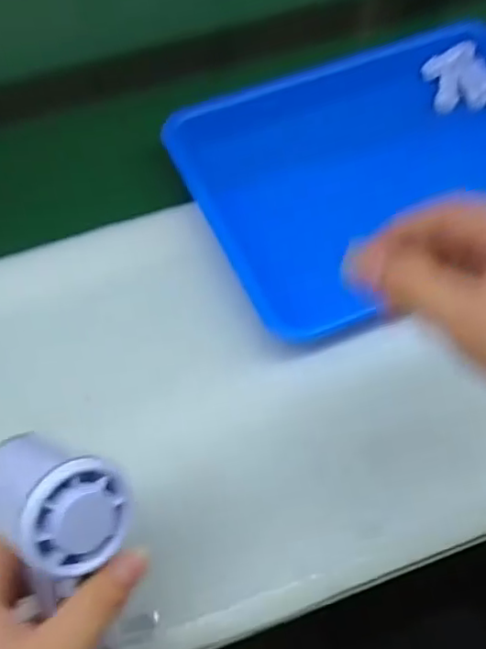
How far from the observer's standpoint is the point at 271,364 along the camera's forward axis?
462 mm

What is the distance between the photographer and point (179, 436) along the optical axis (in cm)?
43.7

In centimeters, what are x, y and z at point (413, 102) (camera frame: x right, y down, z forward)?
(15.9, -19.7, 61.7)

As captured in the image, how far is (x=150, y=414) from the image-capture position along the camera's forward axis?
44.7cm

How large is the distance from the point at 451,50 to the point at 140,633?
587 millimetres

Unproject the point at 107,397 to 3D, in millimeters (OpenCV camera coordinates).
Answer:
(-101, 58, 454)

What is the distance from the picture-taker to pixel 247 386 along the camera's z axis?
45.6 centimetres

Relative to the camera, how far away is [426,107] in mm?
613

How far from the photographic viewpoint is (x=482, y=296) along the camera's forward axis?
0.279m

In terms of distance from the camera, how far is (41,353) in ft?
1.550

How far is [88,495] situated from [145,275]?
265 millimetres

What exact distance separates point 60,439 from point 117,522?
0.518 ft

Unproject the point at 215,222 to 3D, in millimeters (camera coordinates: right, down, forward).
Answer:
(-21, -75, 512)

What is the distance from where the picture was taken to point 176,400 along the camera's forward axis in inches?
17.88

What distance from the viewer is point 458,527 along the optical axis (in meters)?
0.396
